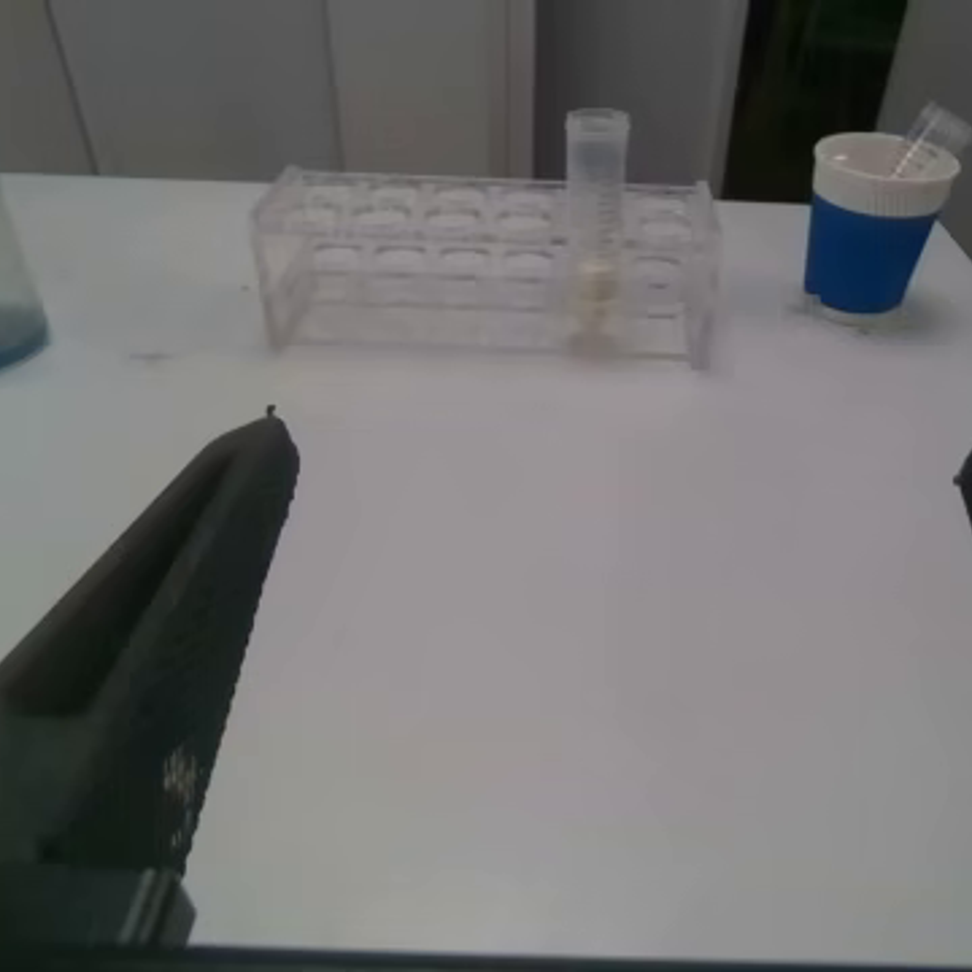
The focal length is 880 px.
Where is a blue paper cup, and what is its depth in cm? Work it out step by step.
Location: (870, 225)
Edges: (873, 313), (888, 136)
Apparent span = sqrt((888 - 873)^2 + (313 - 136)^2) = 178 px
True span: about 10.2 cm
Distance from the camera = focal length * true span / apparent span = 880 * 10.2 / 178 = 50.4 cm
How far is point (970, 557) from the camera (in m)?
0.364
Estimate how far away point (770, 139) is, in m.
2.742
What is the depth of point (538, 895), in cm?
25.3
